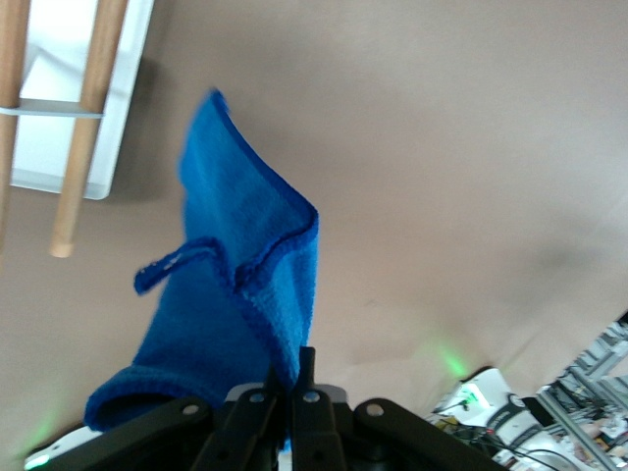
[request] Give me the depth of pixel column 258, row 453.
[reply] About 9.2 centimetres from the camera.
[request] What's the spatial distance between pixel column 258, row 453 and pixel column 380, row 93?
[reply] That's roughly 42.8 centimetres.
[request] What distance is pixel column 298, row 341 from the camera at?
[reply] 14.3 centimetres from the camera.
